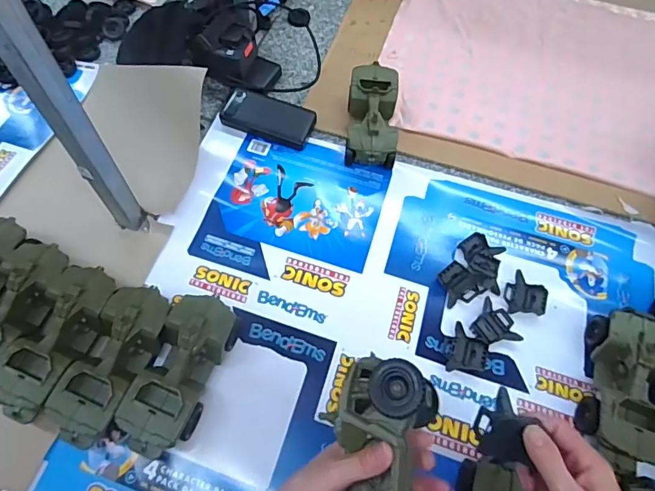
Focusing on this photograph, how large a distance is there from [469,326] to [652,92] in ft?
1.97

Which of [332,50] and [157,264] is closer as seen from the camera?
[157,264]

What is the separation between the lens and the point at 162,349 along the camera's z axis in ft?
2.03

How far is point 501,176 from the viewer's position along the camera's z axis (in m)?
0.79

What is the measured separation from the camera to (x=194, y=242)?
0.69m

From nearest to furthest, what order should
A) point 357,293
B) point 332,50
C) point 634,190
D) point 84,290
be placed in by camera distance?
point 84,290 < point 357,293 < point 634,190 < point 332,50

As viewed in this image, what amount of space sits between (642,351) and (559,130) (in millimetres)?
396

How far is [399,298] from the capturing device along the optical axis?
67.3 cm

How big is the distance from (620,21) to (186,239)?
37.30 inches

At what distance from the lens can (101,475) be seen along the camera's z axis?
0.56 metres

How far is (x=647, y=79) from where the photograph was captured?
0.88 m

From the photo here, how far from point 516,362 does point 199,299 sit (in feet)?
1.39

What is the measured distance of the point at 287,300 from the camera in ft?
2.19

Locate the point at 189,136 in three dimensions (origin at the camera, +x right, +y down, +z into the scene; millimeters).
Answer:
(-215, -170, 710)

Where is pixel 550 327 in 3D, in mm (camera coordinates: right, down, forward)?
(307, 112, 668)

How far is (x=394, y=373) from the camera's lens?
382mm

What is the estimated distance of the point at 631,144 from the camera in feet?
2.62

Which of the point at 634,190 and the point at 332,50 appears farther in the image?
the point at 332,50

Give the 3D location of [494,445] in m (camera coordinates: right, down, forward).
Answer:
(0.142, 0.169, 0.418)

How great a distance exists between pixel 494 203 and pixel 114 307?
57.0 cm

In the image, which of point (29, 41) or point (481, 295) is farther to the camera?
point (481, 295)

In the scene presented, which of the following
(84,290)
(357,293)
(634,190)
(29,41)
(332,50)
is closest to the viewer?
(29,41)

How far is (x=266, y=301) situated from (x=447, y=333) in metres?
0.25
